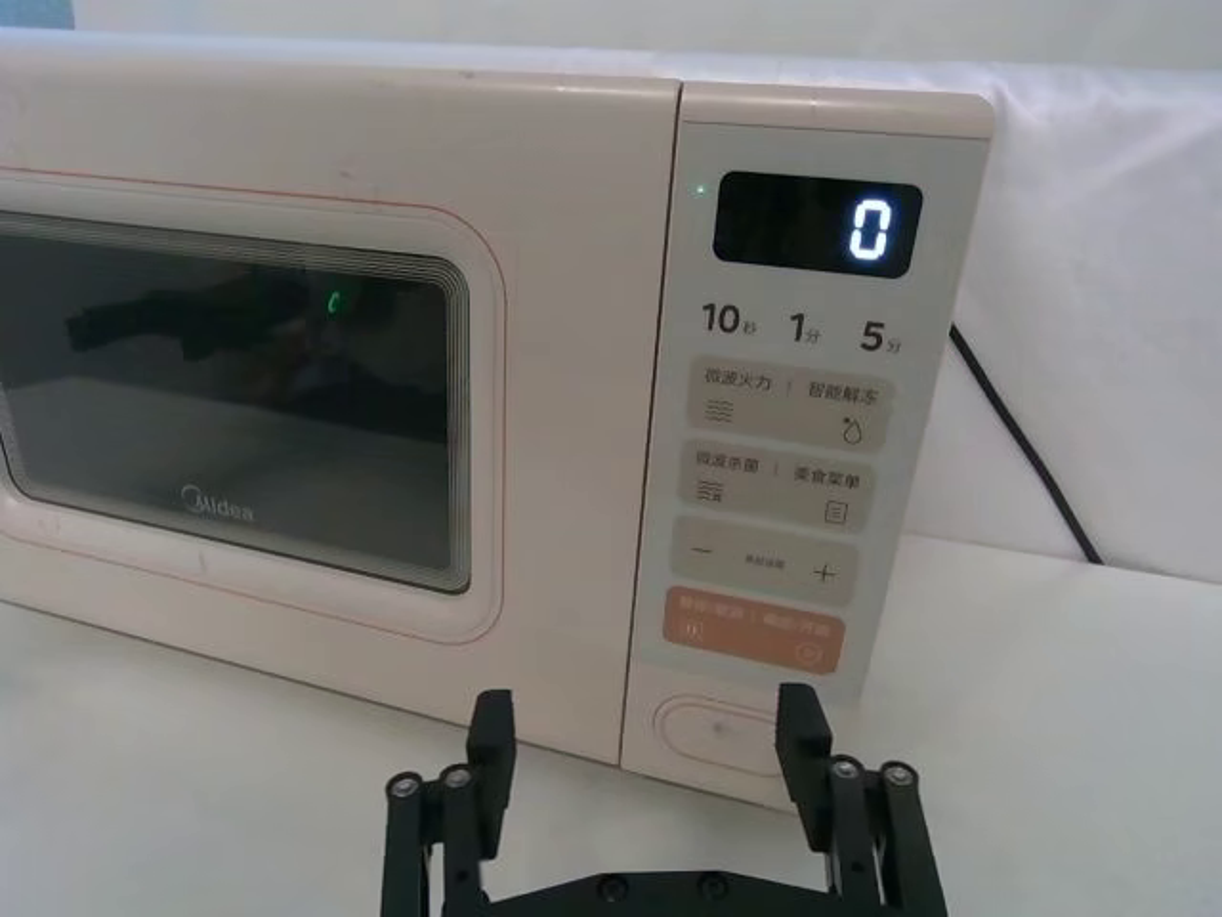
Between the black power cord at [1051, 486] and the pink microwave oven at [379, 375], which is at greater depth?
The black power cord
